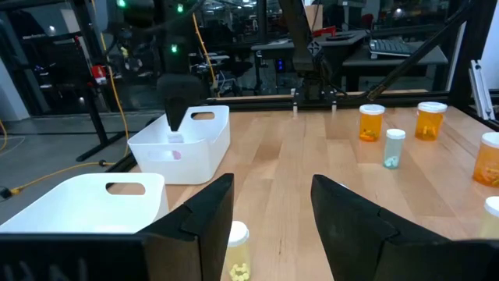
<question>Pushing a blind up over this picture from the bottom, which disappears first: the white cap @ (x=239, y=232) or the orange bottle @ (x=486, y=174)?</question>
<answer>the white cap</answer>
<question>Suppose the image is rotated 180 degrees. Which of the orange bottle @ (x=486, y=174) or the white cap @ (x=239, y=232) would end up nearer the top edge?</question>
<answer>the white cap</answer>
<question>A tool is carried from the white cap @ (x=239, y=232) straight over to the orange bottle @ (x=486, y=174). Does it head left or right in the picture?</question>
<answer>right</answer>
